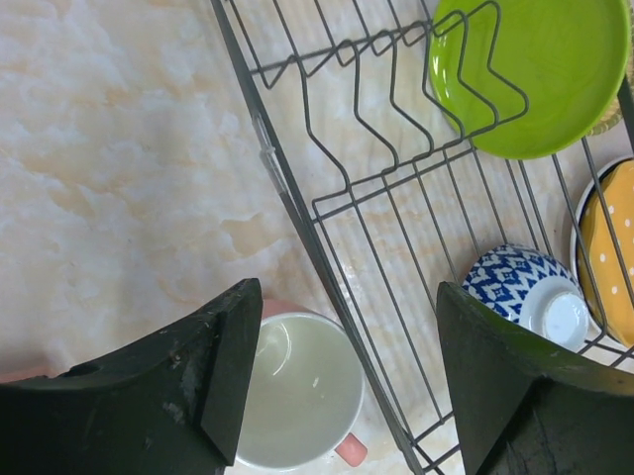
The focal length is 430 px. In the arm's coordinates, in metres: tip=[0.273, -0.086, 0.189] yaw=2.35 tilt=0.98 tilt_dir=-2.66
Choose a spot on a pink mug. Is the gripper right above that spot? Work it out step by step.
Pink mug: at (308, 375)
Where the gripper would land: (250, 274)
Error right in the picture ≈ 0.027 m
Error up in the picture ≈ -0.061 m
Picture right, in the arm's axes = (cos(yaw), sin(yaw)) = (cos(2.35), sin(2.35)) = (-0.703, 0.711)
Picture up, in the arm's axes = (-sin(yaw), cos(yaw)) = (-0.711, -0.703)
Move = error right × picture right + error up × picture up = 0.027 × (-0.703, 0.711) + (-0.061) × (-0.711, -0.703) = (0.024, 0.062) m
New position = tip + move = (0.273, -0.086) + (0.024, 0.062) = (0.297, -0.024) m
Distance to move = √(0.024² + 0.062²) = 0.066 m
Lined up (within 0.02 m)? 0.066 ≥ 0.02, so no
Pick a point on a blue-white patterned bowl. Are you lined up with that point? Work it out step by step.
Blue-white patterned bowl: at (518, 279)
Where the gripper would land: (250, 274)
Error right in the picture ≈ 0.192 m
Error up in the picture ≈ -0.004 m
Picture right, in the arm's axes = (cos(yaw), sin(yaw)) = (cos(2.35), sin(2.35)) = (-0.703, 0.711)
Picture up, in the arm's axes = (-sin(yaw), cos(yaw)) = (-0.711, -0.703)
Move = error right × picture right + error up × picture up = 0.192 × (-0.703, 0.711) + (-0.004) × (-0.711, -0.703) = (-0.132, 0.139) m
New position = tip + move = (0.273, -0.086) + (-0.132, 0.139) = (0.141, 0.053) m
Distance to move = √((-0.132)² + 0.139²) = 0.192 m
Lined up (within 0.02 m)? 0.192 ≥ 0.02, so no
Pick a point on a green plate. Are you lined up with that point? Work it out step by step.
Green plate: at (553, 66)
Where the gripper would land: (250, 274)
Error right in the picture ≈ 0.183 m
Error up in the picture ≈ 0.143 m
Picture right, in the arm's axes = (cos(yaw), sin(yaw)) = (cos(2.35), sin(2.35)) = (-0.703, 0.711)
Picture up, in the arm's axes = (-sin(yaw), cos(yaw)) = (-0.711, -0.703)
Move = error right × picture right + error up × picture up = 0.183 × (-0.703, 0.711) + 0.143 × (-0.711, -0.703) = (-0.230, 0.030) m
New position = tip + move = (0.273, -0.086) + (-0.230, 0.030) = (0.043, -0.056) m
Distance to move = √((-0.230)² + 0.030²) = 0.232 m
Lined up (within 0.02 m)? 0.232 ≥ 0.02, so no
